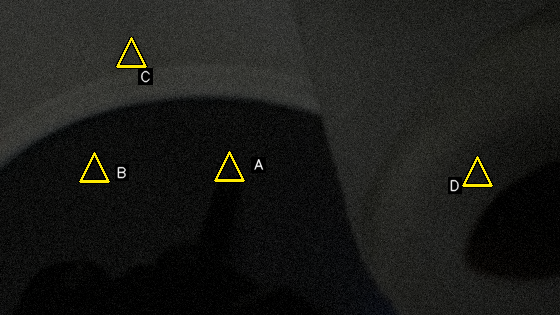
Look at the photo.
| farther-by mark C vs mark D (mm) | 274 |
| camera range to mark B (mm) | 438 |
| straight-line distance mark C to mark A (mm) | 105 |
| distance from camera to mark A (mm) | 445 |
